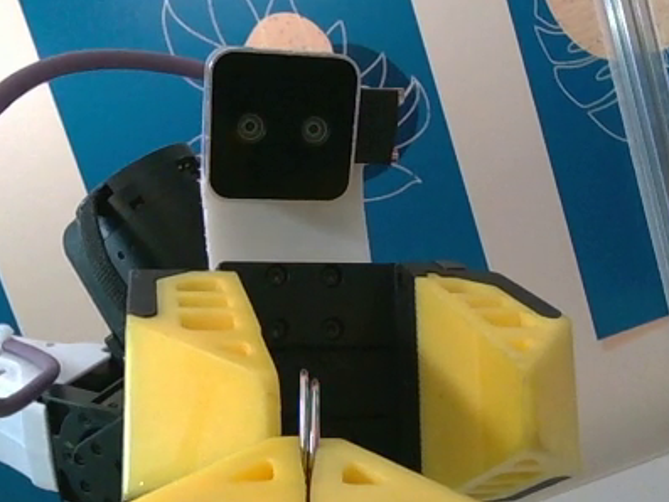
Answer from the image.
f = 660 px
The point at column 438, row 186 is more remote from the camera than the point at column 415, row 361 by 609 mm.
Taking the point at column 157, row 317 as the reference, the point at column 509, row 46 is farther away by 647 mm.
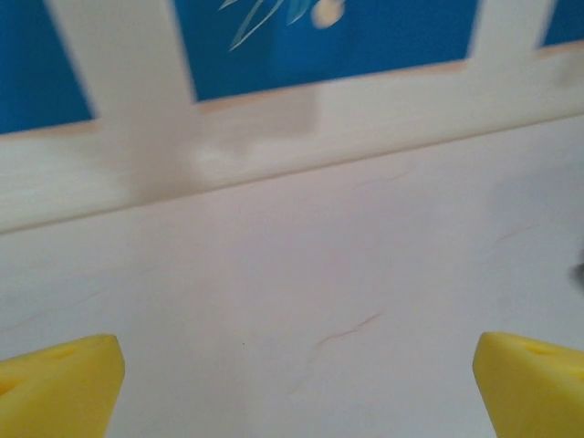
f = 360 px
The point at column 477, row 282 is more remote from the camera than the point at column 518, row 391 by 287 mm.
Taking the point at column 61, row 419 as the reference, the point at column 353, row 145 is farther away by 506 mm.
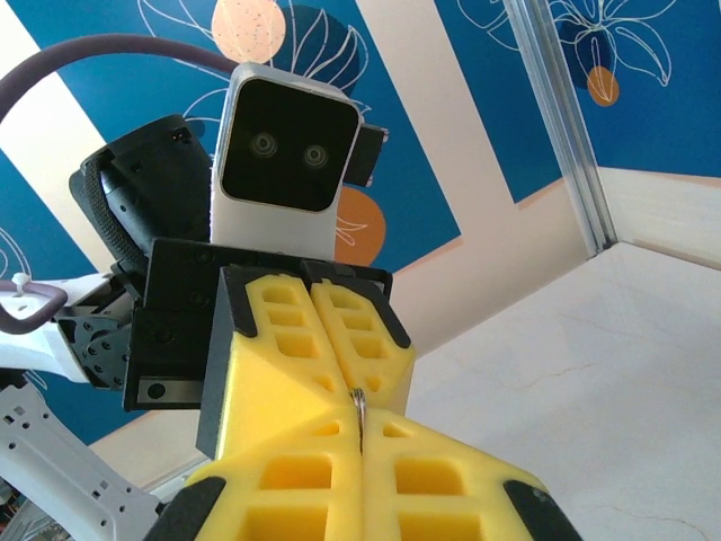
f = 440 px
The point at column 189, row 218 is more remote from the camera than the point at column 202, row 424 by 87 mm.
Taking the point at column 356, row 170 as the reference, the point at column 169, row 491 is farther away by 577 mm.
